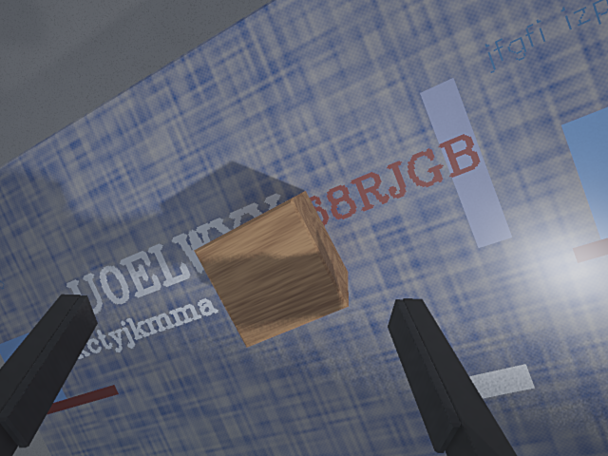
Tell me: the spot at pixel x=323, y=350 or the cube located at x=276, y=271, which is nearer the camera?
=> The cube located at x=276, y=271.
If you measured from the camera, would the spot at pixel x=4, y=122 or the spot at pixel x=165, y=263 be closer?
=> The spot at pixel x=165, y=263, it seems.
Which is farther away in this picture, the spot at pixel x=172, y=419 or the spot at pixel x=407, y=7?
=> Probably the spot at pixel x=172, y=419.
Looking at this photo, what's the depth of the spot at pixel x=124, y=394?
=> About 0.204 meters from the camera.
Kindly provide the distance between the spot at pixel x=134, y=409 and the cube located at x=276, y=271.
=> My estimate is 0.162 meters.
